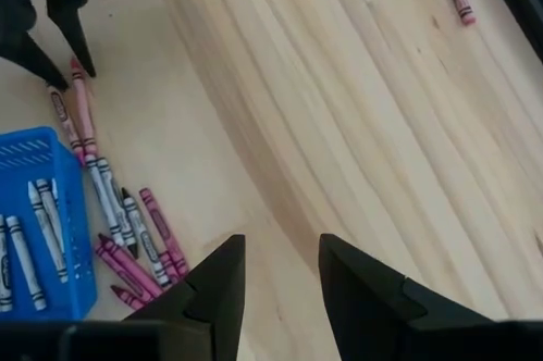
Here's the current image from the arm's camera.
(1) If the pink-red crayon seen at [122, 293] were pushed directly toward the centre of the photo, which way would it move in the image, left or right?
Solution: Right.
(2) Suppose someone pokes the pink-red crayon seen at [122, 293] so it slides right in the picture; does it go away from the centre or toward the centre of the frame?
Solution: Toward the centre.
